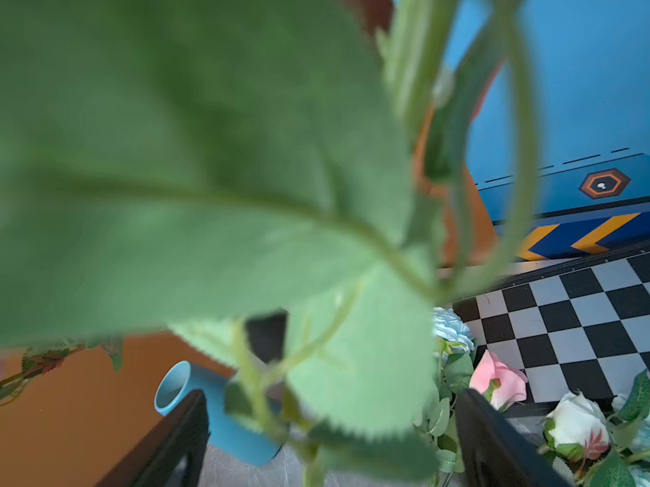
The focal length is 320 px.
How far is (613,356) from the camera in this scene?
0.337 m

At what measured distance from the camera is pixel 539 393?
0.358 meters

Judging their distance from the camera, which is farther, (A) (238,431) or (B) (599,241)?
(A) (238,431)

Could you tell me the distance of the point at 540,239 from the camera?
47.3cm

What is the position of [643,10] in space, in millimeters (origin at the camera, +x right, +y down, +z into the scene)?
(267, -183, 250)

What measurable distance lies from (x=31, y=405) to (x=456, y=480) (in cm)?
66.4

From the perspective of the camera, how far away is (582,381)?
34.2cm

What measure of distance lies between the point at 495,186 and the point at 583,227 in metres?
0.133

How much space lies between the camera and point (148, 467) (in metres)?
0.069

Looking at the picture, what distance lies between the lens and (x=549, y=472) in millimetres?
66

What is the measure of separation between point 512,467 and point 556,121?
1.268 ft

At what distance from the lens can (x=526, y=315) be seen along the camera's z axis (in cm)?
41.2

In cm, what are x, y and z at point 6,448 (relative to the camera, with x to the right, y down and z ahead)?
(-50.3, 30.1, 52.9)

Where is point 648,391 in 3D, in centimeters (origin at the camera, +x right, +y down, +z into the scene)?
(29.9, 12.7, 29.5)

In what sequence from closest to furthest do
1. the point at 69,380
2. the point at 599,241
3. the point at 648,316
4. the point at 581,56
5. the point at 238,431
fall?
the point at 581,56 < the point at 648,316 < the point at 599,241 < the point at 238,431 < the point at 69,380

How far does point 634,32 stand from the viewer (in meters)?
0.263

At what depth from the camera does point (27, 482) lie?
0.541 metres

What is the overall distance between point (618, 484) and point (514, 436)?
294 mm

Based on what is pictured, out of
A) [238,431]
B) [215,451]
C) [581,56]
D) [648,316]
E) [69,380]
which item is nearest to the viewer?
[581,56]

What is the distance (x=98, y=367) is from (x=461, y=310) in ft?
2.168

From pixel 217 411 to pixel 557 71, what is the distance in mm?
589

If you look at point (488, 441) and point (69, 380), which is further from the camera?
point (69, 380)
